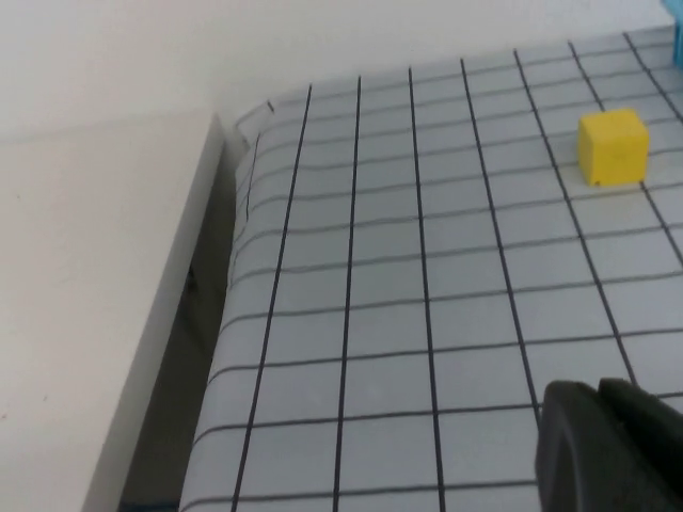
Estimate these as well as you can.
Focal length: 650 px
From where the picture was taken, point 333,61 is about 26 in away.
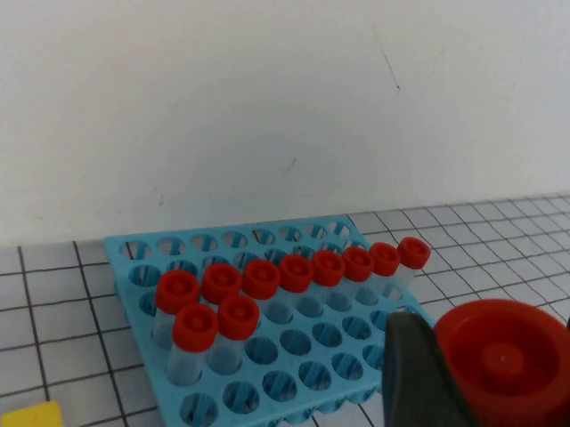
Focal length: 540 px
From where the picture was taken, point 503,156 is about 33 in away.
